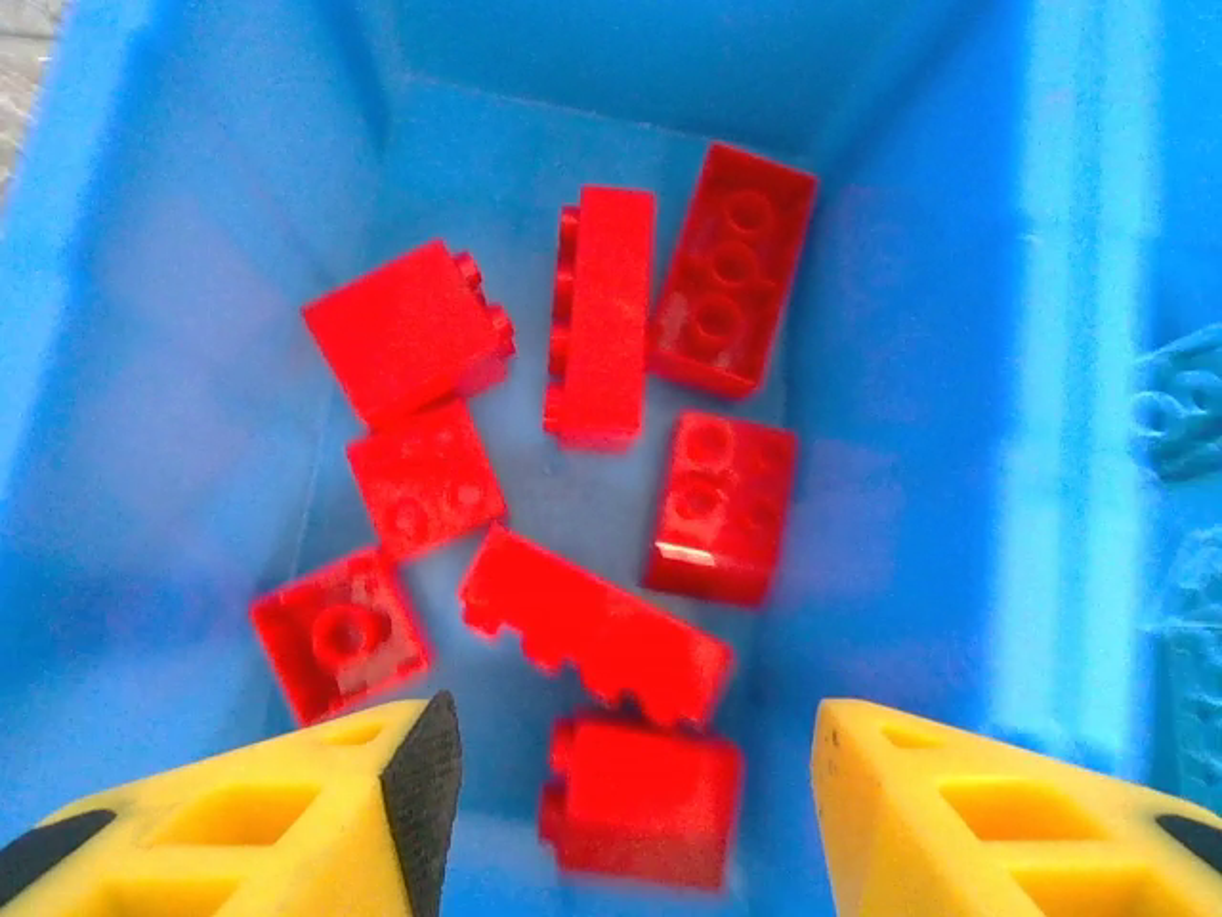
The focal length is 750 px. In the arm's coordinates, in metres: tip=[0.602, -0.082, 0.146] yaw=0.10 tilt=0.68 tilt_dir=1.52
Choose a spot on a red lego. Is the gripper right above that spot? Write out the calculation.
Red lego: at (749, 214)
Going straight down, the gripper lands at: (588, 691)
Error right in the picture ≈ 0.044 m
Error up in the picture ≈ 0.126 m
Picture right, in the arm's axes = (cos(yaw), sin(yaw)) = (cos(0.10), sin(0.10)) = (0.995, 0.100)
Picture up, in the arm's axes = (-sin(yaw), cos(yaw)) = (-0.100, 0.995)
Move = error right · picture right + error up · picture up = 0.044 · (0.995, 0.100) + 0.126 · (-0.100, 0.995) = (0.031, 0.130) m
New position = tip + move = (0.602, -0.082) + (0.031, 0.130) = (0.633, 0.048) m
Length of the move = √(0.031² + 0.130²) = 0.134 m
Lined up (within 0.02 m)? 0.134 ≥ 0.02, so no
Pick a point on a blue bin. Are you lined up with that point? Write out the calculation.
Blue bin: at (1016, 234)
Going straight down, the gripper lands at: (588, 691)
Error right in the picture ≈ 0.061 m
Error up in the picture ≈ 0.074 m
Picture right, in the arm's axes = (cos(yaw), sin(yaw)) = (cos(0.10), sin(0.10)) = (0.995, 0.100)
Picture up, in the arm's axes = (-sin(yaw), cos(yaw)) = (-0.100, 0.995)
Move = error right · picture right + error up · picture up = 0.061 · (0.995, 0.100) + 0.074 · (-0.100, 0.995) = (0.053, 0.080) m
New position = tip + move = (0.602, -0.082) + (0.053, 0.080) = (0.655, -0.002) m
Length of the move = √(0.053² + 0.080²) = 0.096 m
Lined up (within 0.02 m)? 0.096 ≥ 0.02, so no
